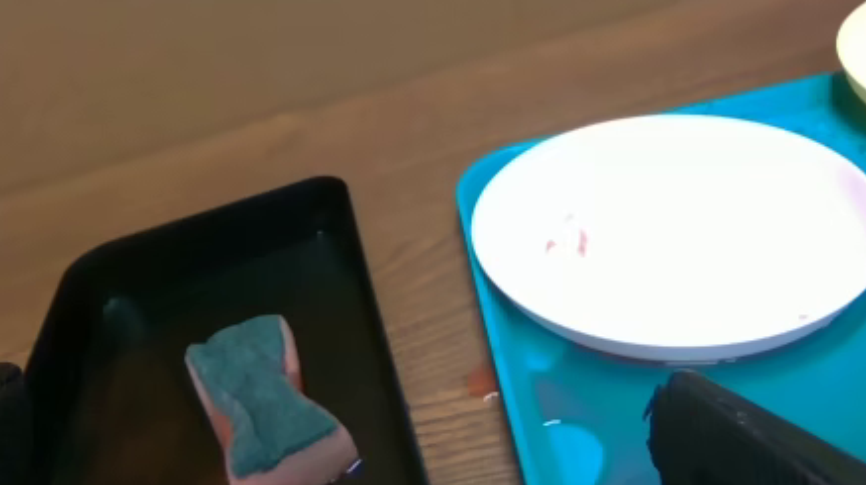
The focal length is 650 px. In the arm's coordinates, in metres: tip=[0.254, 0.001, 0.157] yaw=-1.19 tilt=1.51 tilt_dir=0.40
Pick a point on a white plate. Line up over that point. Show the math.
White plate: pixel (682, 232)
Where the gripper would land: below the picture
Offset right in the picture ≈ 0.138 m
Offset up in the picture ≈ 0.208 m
Picture right, in the arm's axes = (cos(yaw), sin(yaw)) = (cos(-1.19), sin(-1.19)) = (0.372, -0.928)
Picture up, in the arm's axes = (-sin(yaw), cos(yaw)) = (0.928, 0.372)
Move = offset right × picture right + offset up × picture up = 0.138 × (0.372, -0.928) + 0.208 × (0.928, 0.372) = (0.244, -0.051) m
Target = tip + move = (0.254, 0.001) + (0.244, -0.051) = (0.498, -0.050) m
Distance to move = √(0.244² + (-0.051)²) = 0.249 m
Already lined up (within 0.02 m)? 0.249 ≥ 0.02, so no
